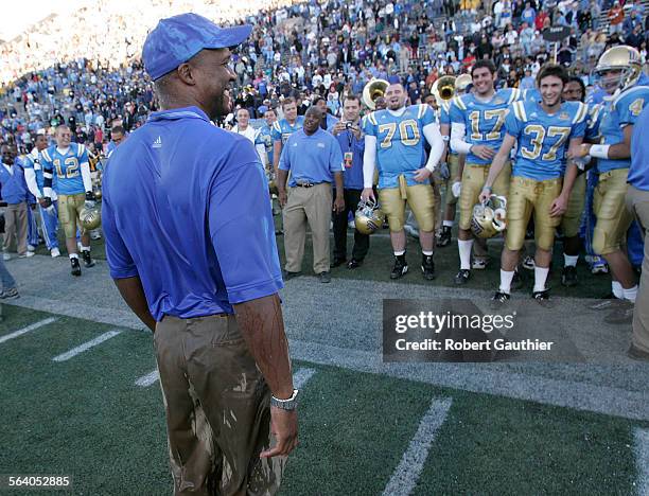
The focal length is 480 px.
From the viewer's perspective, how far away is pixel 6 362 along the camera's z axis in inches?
162

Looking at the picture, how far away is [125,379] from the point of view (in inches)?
141

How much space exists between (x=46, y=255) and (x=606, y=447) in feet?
27.5

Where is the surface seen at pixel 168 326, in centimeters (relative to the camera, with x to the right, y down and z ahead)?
(-47, 24, 145)

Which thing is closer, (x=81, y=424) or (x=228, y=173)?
(x=228, y=173)

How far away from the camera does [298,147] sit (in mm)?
5434

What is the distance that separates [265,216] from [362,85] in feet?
59.7

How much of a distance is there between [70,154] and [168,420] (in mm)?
6065

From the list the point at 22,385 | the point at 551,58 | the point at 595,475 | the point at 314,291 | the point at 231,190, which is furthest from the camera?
the point at 551,58

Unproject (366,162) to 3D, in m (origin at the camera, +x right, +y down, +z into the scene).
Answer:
(0.46, -0.93, 5.28)

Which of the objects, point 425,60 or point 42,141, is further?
point 425,60

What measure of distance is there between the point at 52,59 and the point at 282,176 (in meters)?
44.0

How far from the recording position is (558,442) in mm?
2514

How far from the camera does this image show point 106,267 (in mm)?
6895

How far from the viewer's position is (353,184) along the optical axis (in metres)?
6.25

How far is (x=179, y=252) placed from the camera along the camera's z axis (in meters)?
1.34

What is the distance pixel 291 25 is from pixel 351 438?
1165 inches

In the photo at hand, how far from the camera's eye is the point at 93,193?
682 centimetres

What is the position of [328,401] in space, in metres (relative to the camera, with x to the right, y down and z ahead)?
(0.02, 0.97, 3.05)

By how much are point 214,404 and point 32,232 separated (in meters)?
8.88

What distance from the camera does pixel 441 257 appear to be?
5.86 metres

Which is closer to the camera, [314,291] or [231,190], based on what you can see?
[231,190]

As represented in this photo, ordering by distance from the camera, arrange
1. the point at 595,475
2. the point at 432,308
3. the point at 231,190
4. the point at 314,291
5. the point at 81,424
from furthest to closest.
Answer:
the point at 314,291 → the point at 432,308 → the point at 81,424 → the point at 595,475 → the point at 231,190
